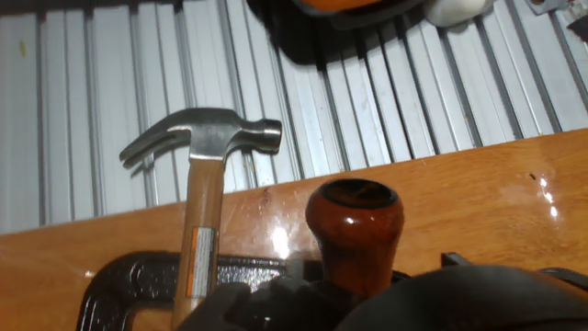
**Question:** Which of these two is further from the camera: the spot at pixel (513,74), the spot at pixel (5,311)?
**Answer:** The spot at pixel (513,74)

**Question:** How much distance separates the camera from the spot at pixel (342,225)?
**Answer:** 163 mm

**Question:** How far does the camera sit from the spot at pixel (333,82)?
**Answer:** 424 mm

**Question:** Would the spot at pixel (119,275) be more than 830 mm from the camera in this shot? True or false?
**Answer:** False

